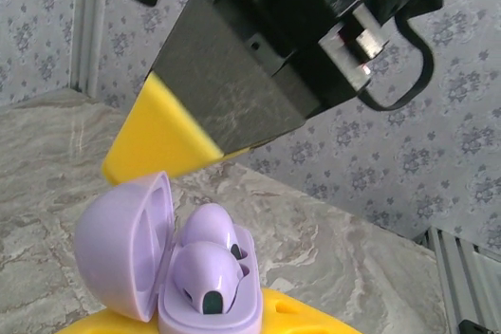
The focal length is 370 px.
Q: Suppose the image is cut down the middle and the two halves trade places. Would the lid seen at x=124, y=230 then sit in the left-hand half?
A: no
Q: If I drag the lid seen at x=124, y=230 straight away from the lilac earbud seen at x=207, y=275, which way does it move in the image, right or left?
A: left
